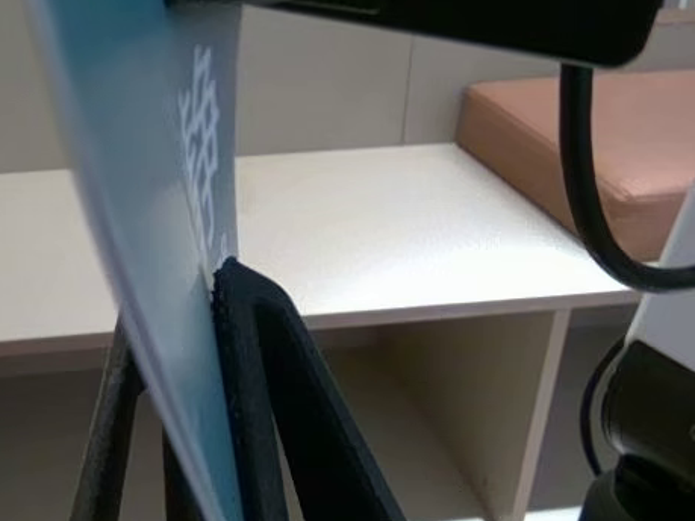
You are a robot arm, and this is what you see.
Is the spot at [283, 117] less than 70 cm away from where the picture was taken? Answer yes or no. no
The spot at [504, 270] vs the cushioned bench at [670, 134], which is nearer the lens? the spot at [504, 270]
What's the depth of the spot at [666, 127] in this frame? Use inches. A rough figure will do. 56 in
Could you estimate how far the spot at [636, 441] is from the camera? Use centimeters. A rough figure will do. 44 cm
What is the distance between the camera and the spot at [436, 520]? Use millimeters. 1298 mm
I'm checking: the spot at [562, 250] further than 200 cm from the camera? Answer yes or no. no
